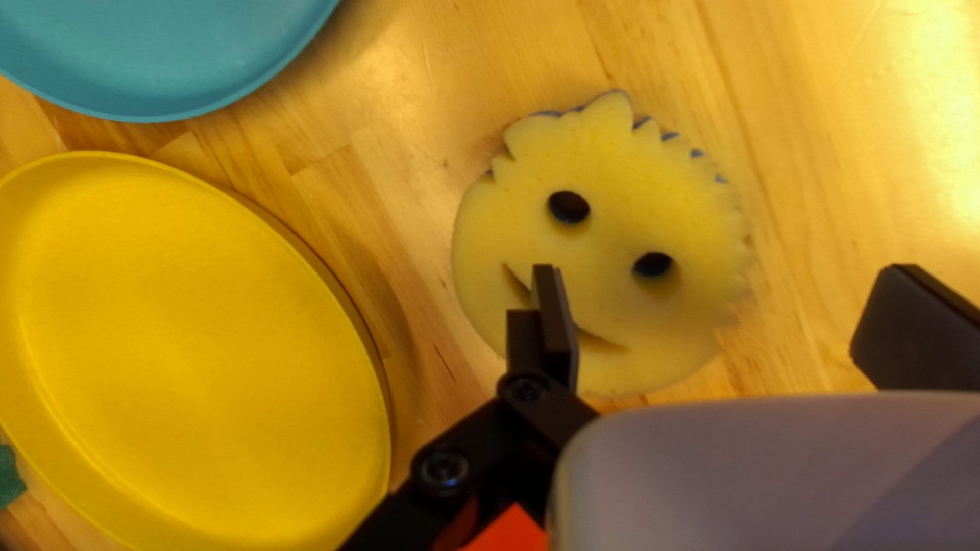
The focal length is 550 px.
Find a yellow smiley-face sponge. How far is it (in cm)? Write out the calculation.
Location: (613, 244)
Edges: (485, 174), (722, 326)
Size in the image = √((722 − 485)² + (326 − 174)²) = 282 px
Actual size ≈ 9.5 cm
Depth = focal length × actual size / size in the image = 550 × 9.5 / 282 = 18.5 cm
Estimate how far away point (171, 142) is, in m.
0.249
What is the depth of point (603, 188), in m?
0.175
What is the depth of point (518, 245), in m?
0.190
